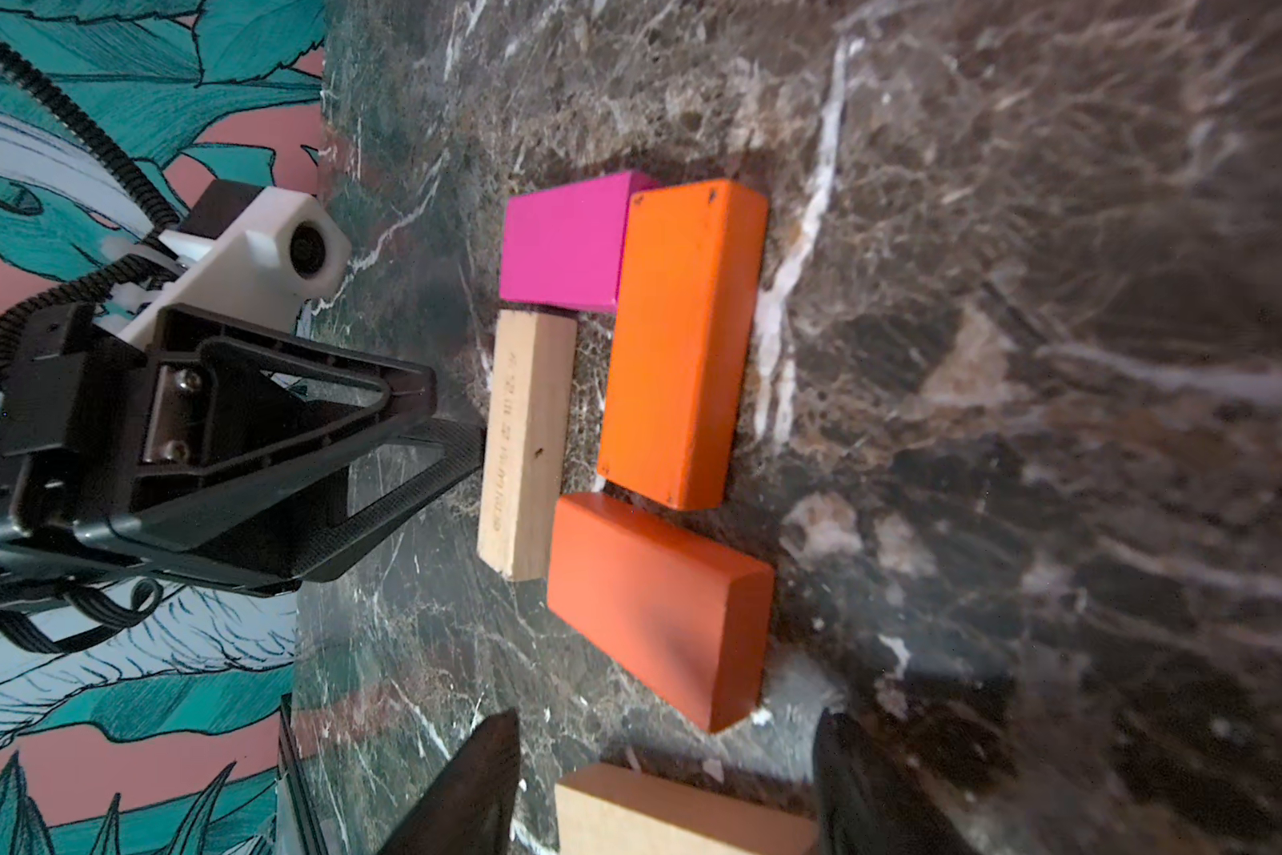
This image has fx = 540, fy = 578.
the plain tan wooden plank at (x=536, y=339) maximum length (cm) = 7.3
more distant: the magenta rectangular block at (x=563, y=235) or the orange block at (x=696, y=226) = magenta rectangular block
breadth of the orange block at (x=696, y=226) (cm) = 3.0
